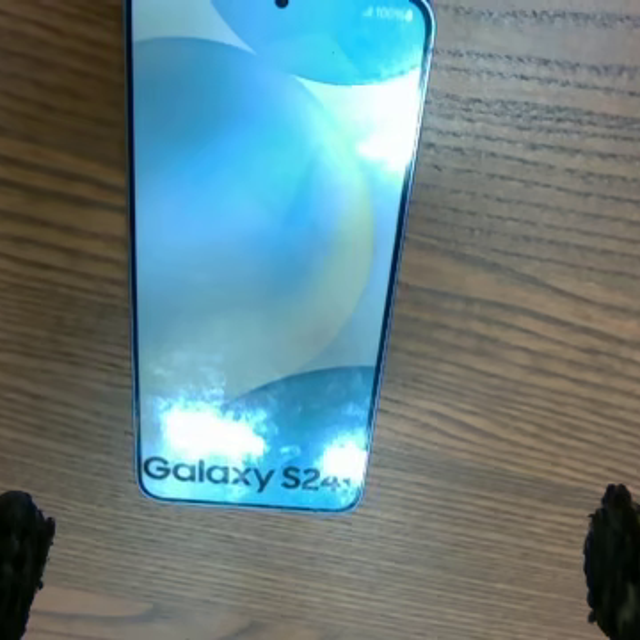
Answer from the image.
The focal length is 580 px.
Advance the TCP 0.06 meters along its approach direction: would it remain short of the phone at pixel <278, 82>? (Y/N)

Y.

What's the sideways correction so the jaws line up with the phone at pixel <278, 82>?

Roughly 0.011 meters left for the phone at pixel <278, 82>.

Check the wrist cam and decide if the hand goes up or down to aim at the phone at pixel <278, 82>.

Should be up.

